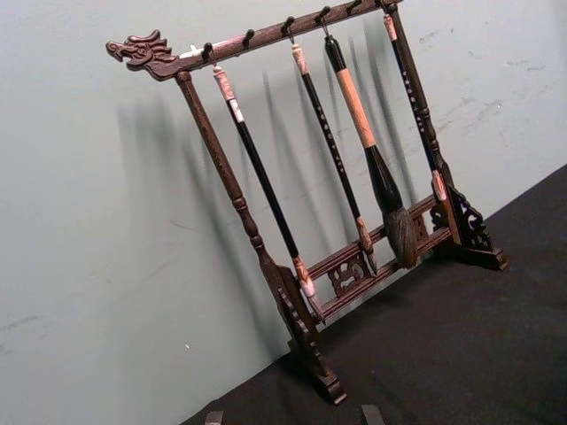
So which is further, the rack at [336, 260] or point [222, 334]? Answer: point [222, 334]
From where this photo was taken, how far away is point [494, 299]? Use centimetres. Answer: roughly 36.1 cm
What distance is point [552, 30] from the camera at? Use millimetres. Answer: roughly 481 mm
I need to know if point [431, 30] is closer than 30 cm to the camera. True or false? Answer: false
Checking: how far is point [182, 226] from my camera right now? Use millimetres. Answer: roughly 366 mm
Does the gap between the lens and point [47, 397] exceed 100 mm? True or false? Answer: true
